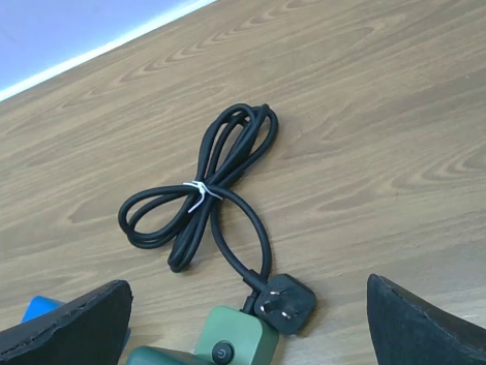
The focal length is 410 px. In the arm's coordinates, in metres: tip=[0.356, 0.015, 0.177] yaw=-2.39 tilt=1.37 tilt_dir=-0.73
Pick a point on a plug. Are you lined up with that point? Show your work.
Plug: pixel (285, 303)
Spot straight below the gripper: (344, 358)
Error right in the picture ~ -0.030 m
Error up in the picture ~ 0.034 m
Picture right, in the arm's axes = (cos(yaw), sin(yaw)) = (cos(-2.39), sin(-2.39)) = (-0.731, -0.683)
Picture up, in the arm's axes = (-sin(yaw), cos(yaw)) = (0.683, -0.731)
Move = error right * picture right + error up * picture up = -0.030 * (-0.731, -0.683) + 0.034 * (0.683, -0.731) = (0.045, -0.004) m
Target = tip + move = (0.356, 0.015) + (0.045, -0.004) = (0.401, 0.011) m
Distance to move = sqrt(0.045**2 + (-0.004)**2) = 0.045 m
Lined up (within 0.02 m)? 0.045 >= 0.02, so no
